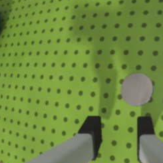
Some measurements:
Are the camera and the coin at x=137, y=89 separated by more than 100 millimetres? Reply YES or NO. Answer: YES
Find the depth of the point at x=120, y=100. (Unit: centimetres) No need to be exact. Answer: It's roughly 15 centimetres from the lens.
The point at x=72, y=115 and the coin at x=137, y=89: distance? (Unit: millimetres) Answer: Roughly 57 millimetres in a straight line.
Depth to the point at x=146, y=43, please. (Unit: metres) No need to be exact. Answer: It's 0.15 metres away.
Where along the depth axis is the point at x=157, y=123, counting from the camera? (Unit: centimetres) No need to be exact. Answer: The camera is 13 centimetres from the point at x=157, y=123.
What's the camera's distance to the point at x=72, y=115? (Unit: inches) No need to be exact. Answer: Looks like 7 inches.
